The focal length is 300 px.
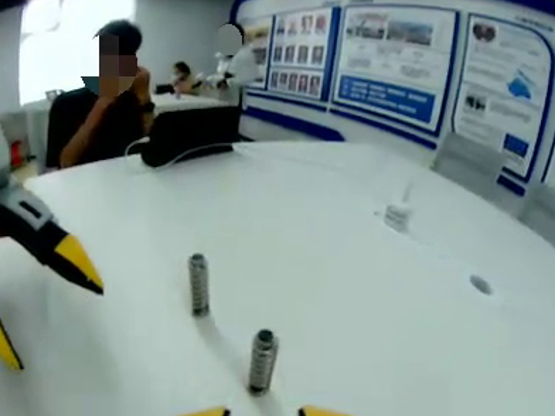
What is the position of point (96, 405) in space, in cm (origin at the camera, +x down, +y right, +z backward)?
(12.6, -12.3, -14.0)

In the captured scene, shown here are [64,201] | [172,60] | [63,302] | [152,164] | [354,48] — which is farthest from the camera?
[172,60]

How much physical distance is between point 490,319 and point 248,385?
0.981 feet

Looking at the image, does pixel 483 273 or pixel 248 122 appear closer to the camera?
pixel 483 273

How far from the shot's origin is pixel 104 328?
203 millimetres

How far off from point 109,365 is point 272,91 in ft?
12.510

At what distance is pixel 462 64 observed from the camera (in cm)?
165.9

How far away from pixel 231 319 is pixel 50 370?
0.162 meters

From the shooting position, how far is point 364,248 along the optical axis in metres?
0.381

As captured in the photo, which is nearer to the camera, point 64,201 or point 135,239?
point 135,239

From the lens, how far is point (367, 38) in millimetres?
2307

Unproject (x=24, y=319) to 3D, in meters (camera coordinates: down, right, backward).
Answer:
(0.089, -0.237, -0.190)

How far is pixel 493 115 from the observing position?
1557mm

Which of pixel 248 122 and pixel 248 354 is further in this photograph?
pixel 248 122

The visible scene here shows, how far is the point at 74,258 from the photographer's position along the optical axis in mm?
167

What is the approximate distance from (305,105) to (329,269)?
10.271 ft

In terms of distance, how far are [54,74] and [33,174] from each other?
157.1 centimetres

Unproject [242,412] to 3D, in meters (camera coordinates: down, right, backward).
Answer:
(0.131, -0.022, -0.160)

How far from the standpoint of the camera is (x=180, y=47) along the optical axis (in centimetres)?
400.1

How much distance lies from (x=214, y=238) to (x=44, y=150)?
42.20 inches

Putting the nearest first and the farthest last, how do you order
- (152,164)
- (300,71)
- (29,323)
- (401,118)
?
1. (29,323)
2. (152,164)
3. (401,118)
4. (300,71)

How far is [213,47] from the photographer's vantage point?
4.263 metres

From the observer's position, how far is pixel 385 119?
7.768 feet
